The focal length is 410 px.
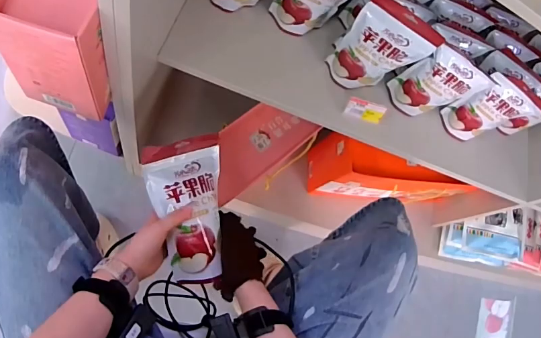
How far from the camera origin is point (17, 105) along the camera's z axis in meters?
0.805

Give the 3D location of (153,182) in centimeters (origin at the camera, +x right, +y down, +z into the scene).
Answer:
(-14.7, 1.9, 50.8)

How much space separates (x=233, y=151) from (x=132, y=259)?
1.070ft

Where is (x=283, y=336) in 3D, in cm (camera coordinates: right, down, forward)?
(1.2, 20.5, 47.4)

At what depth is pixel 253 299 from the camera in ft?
1.651

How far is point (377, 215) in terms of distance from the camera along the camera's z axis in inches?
24.59

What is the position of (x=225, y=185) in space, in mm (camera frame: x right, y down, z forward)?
(-78, 29, 718)

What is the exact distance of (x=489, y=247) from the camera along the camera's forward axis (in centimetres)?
98.9

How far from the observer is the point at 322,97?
661mm

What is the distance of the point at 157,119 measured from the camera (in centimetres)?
90.2

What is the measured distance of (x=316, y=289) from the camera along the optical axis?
1.805ft

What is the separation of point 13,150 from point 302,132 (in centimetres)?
53.8

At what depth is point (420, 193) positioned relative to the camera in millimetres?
945

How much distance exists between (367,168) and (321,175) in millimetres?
159

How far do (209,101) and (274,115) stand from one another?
0.535ft

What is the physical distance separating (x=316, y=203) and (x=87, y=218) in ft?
1.934

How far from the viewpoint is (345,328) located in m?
0.502
